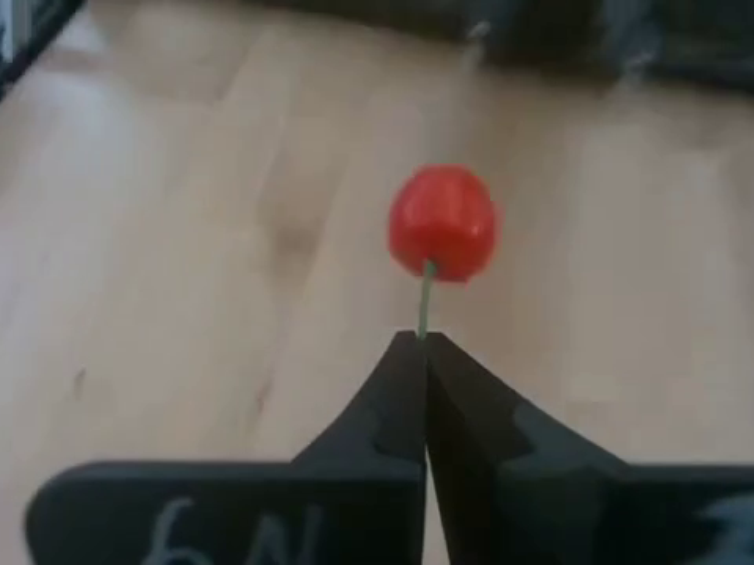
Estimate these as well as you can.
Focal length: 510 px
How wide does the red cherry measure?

0.024 m or so.

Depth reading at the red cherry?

The camera is 0.109 m from the red cherry.

